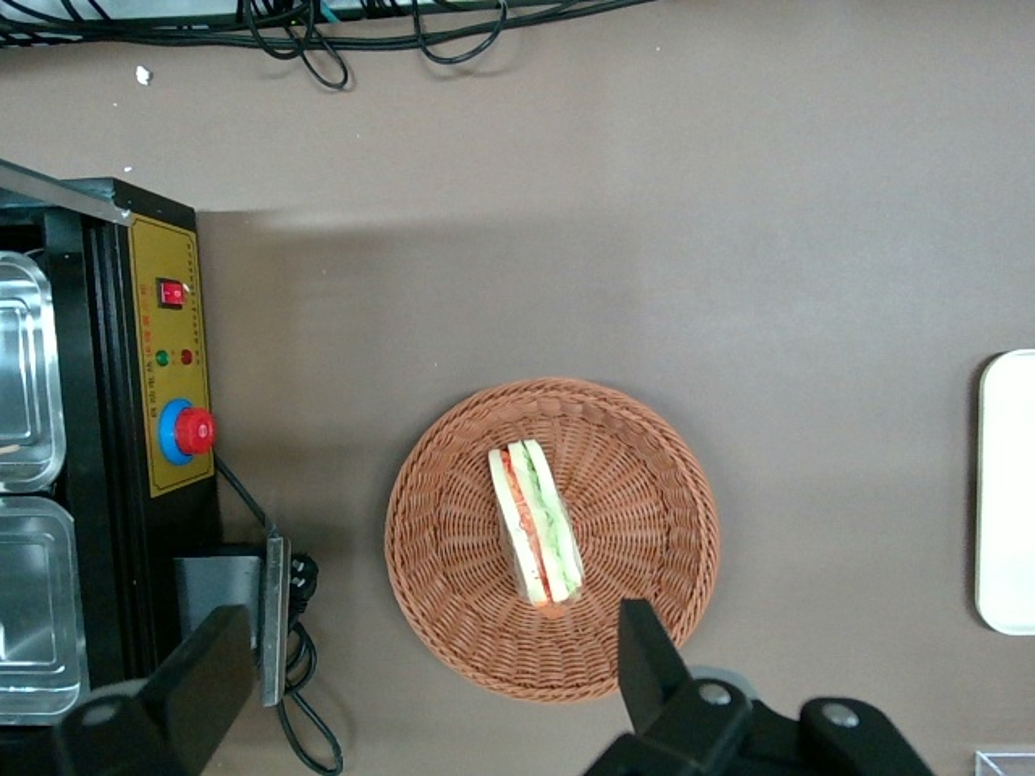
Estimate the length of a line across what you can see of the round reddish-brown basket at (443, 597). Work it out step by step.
True span ~ 29.2 cm
Opposite edges: (414, 628), (686, 447)
Span in the image = sqrt((686 - 414)**2 + (628 - 447)**2) = 327 px
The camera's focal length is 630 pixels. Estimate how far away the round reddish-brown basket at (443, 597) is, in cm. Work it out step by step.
Depth = focal length * true span / span in the image = 630 * 29.2 / 327 = 56.3 cm
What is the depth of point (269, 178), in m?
0.595
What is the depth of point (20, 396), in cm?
49.1
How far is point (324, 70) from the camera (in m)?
0.584
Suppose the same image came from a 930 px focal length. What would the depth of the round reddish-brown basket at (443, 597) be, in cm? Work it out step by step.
Depth = focal length * true span / span in the image = 930 * 29.2 / 327 = 83.0 cm
